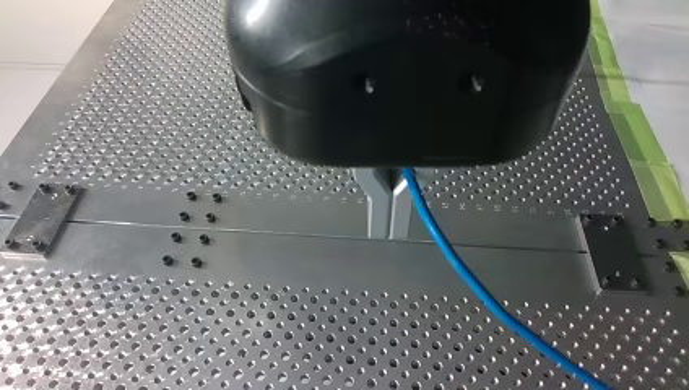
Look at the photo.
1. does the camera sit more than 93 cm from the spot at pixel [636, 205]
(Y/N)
N.
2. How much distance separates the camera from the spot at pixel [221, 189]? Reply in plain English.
The spot at pixel [221, 189] has a depth from the camera of 58.6 cm.
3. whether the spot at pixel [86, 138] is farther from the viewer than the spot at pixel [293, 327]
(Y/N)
Y.
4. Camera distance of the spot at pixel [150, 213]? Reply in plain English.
The spot at pixel [150, 213] sits 56.1 cm from the camera.
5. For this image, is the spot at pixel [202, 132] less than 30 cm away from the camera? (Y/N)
N.
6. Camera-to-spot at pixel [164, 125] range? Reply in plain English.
Measured from the camera, the spot at pixel [164, 125] is 65.6 cm away.
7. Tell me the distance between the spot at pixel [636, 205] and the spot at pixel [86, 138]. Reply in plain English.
The distance from the spot at pixel [636, 205] to the spot at pixel [86, 138] is 68.1 cm.
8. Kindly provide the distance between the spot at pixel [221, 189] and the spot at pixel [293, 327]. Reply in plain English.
Measured point to point, the spot at pixel [221, 189] and the spot at pixel [293, 327] are 20.2 cm apart.
